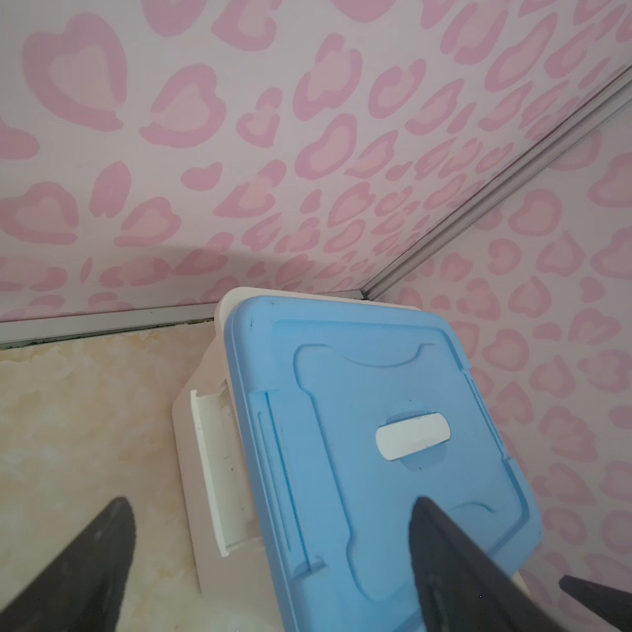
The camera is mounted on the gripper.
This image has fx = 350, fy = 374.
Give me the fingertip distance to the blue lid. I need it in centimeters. 20.5 cm from the fingertips.
